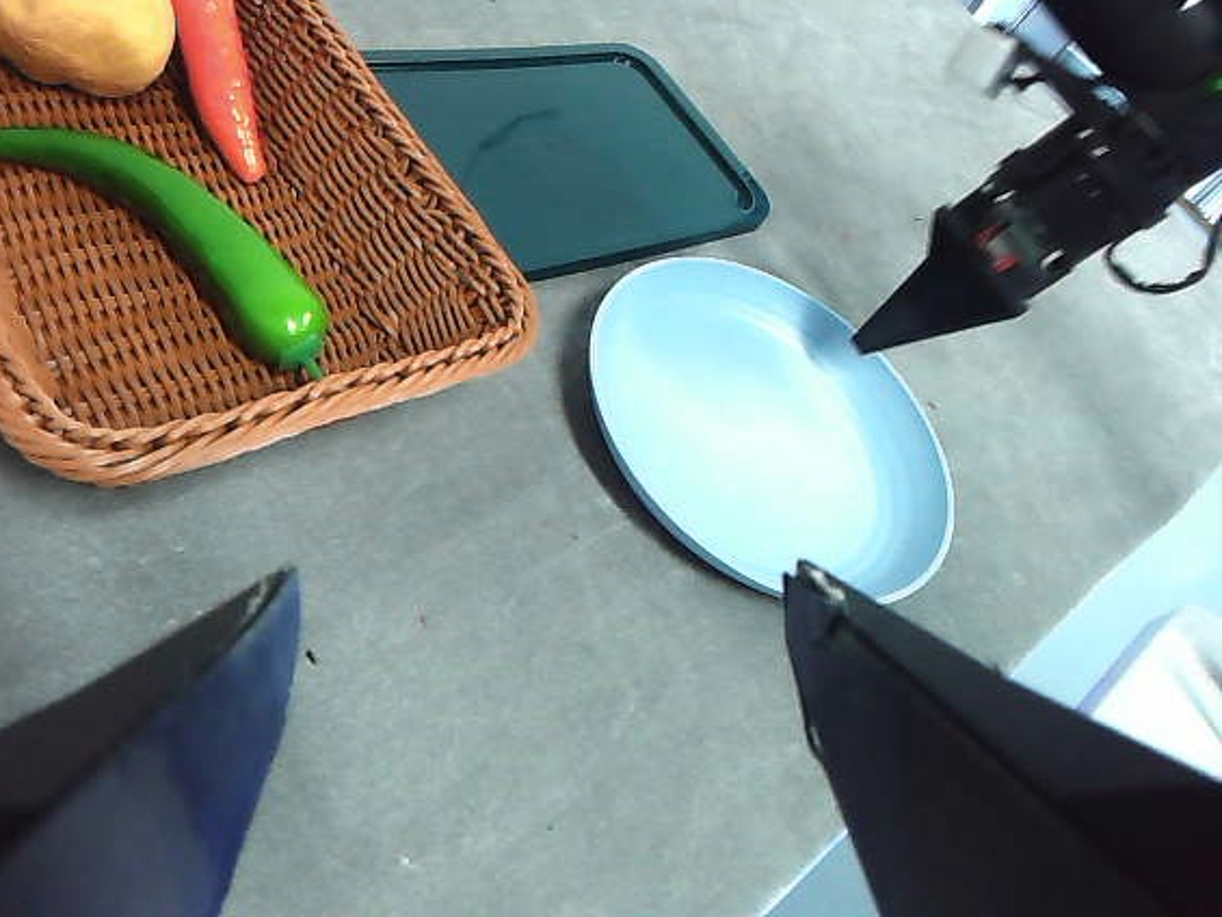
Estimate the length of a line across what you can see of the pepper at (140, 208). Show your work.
Physical size ≈ 14.9 cm
Endpoints: (28, 128), (325, 341)
Apparent size = √((325 - 28)² + (341 - 128)²) = 365 px
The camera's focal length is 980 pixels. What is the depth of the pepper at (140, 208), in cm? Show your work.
Distance = focal length · physical size / apparent size = 980 · 14.9 / 365 = 40.0 cm
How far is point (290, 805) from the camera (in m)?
0.305
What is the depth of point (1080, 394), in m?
0.635
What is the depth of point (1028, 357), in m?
0.638
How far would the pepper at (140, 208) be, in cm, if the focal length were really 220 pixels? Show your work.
Distance = focal length · physical size / apparent size = 220 · 14.9 / 365 = 9.0 cm
